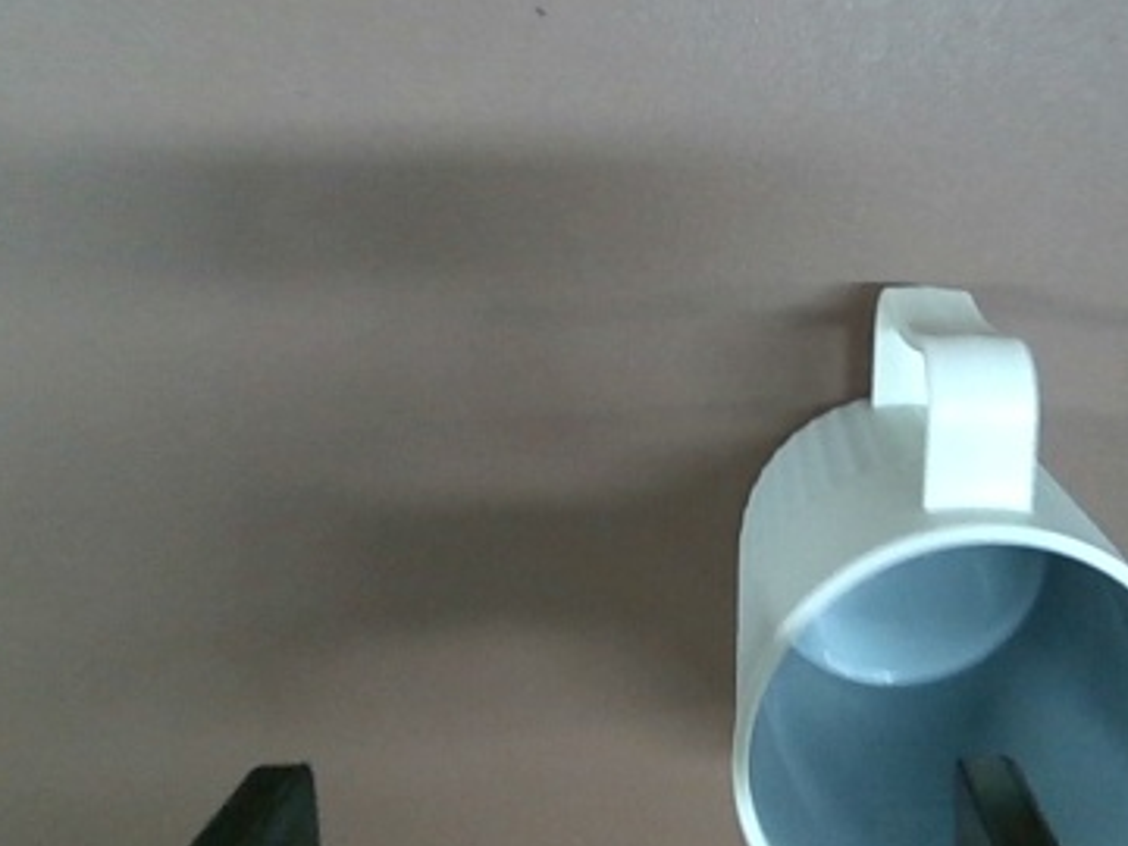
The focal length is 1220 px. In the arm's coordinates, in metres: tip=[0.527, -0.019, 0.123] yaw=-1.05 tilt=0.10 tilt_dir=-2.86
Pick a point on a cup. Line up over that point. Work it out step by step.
Cup: at (938, 612)
Where the gripper would land: (679, 493)
Error right in the picture ≈ 0.060 m
Error up in the picture ≈ -0.029 m
Picture right, in the arm's axes = (cos(yaw), sin(yaw)) = (cos(-1.05), sin(-1.05)) = (0.498, -0.867)
Picture up, in the arm's axes = (-sin(yaw), cos(yaw)) = (0.867, 0.498)
Move = error right · picture right + error up · picture up = 0.060 · (0.498, -0.867) + (-0.029) · (0.867, 0.498) = (0.005, -0.066) m
Target = tip + move = (0.527, -0.019) + (0.005, -0.066) = (0.532, -0.085) m
Length of the move = √(0.005² + (-0.066)²) = 0.066 m
Lined up already (within 0.02 m)? 0.066 ≥ 0.02, so no
